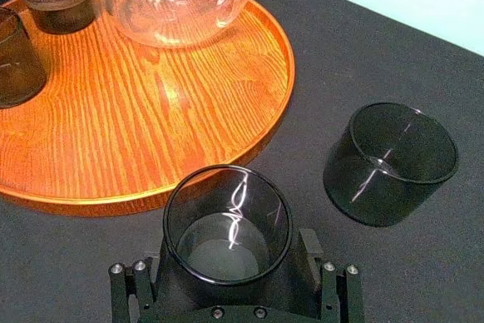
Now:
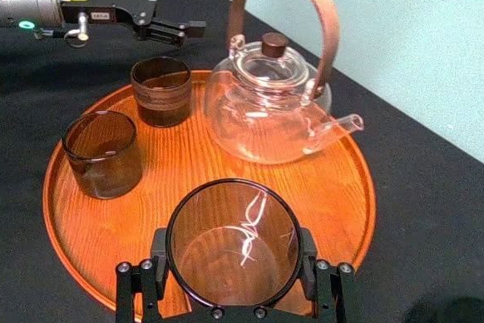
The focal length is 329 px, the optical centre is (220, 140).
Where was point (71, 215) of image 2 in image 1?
out of view
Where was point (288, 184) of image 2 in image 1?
[208, 62]
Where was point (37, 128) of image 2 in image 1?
out of view
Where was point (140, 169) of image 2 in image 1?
[45, 74]
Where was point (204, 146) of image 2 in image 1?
[114, 44]
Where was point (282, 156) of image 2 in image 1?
[195, 33]
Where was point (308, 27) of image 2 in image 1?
out of view
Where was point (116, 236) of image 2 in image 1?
[24, 138]
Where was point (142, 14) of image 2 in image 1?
out of view
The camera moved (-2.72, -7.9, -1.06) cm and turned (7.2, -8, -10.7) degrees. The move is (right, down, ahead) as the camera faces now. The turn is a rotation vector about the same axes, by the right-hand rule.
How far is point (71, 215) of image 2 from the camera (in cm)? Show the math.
In image 1: out of view, so can't triangulate
Estimated depth ≈ 30.5 cm
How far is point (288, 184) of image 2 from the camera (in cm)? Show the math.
In image 1: (208, 62)
Lens distortion: small
Without the rotation = (208, 62) rotated by (-7.2, 8, 10.7) degrees = (264, 107)
Disparity in y = 107 - 184 = -77 px
Pixels from centre = 107 - 140 = -33 px
Depth = (focal length × move down - pixels from centre × move ahead) / disparity = (329 × (-7.9) - (-33) × (-1.06)) / (-77) = (-2599.1 - 34.98) / (-77) = -2634.08 / (-77) = 34.2 cm
